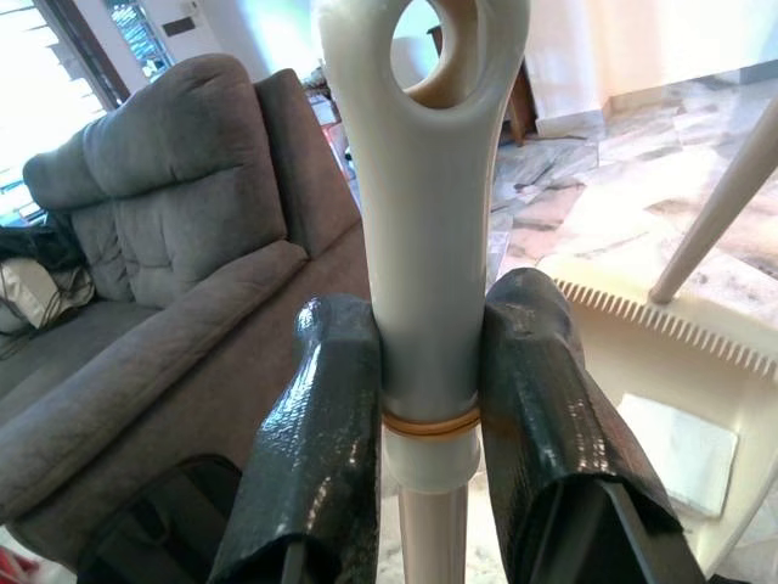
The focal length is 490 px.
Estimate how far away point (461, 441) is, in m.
0.10
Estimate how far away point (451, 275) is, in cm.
8.0
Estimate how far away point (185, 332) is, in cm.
86.9
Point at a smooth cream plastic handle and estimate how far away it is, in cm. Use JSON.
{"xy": [422, 140], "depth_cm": 6.6}
